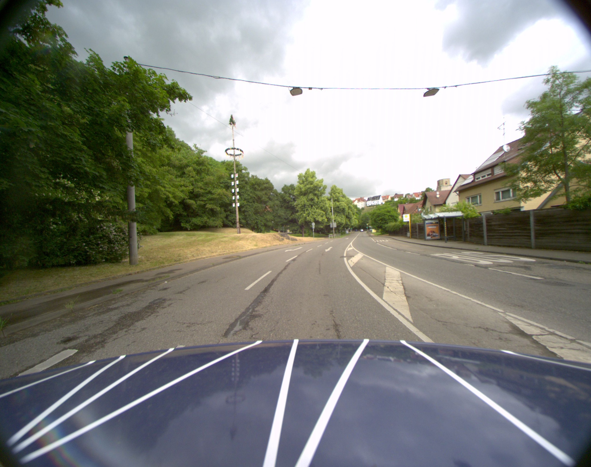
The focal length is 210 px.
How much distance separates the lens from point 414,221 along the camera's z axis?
29.4m

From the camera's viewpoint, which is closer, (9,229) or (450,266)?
(9,229)

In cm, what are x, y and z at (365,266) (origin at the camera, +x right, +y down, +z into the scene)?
(320, 145, 967)

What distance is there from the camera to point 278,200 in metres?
61.4

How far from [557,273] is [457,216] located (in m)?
12.4

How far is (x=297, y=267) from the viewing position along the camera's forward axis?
1031 cm

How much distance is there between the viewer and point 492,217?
1347cm

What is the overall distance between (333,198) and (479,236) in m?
46.9

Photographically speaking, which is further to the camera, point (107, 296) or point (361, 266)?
point (361, 266)

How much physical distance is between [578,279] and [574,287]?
1198mm

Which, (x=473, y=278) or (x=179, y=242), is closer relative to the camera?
(x=473, y=278)

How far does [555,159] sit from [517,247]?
469 centimetres

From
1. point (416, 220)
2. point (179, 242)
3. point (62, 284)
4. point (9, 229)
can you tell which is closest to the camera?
point (9, 229)

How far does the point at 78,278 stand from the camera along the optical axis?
25.2ft

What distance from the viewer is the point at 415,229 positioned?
91.0 ft

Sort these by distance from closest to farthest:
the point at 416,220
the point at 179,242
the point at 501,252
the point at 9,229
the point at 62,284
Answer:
the point at 9,229
the point at 62,284
the point at 501,252
the point at 179,242
the point at 416,220

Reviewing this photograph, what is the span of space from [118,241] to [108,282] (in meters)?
3.97

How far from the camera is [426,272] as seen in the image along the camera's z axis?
8.11 m

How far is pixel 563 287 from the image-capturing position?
571cm

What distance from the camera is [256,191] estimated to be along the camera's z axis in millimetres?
60370

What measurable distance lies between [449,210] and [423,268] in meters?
13.5

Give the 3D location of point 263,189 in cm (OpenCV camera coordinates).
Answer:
(-1016, -1416, 6321)

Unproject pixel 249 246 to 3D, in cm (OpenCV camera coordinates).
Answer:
(-489, 109, 2135)
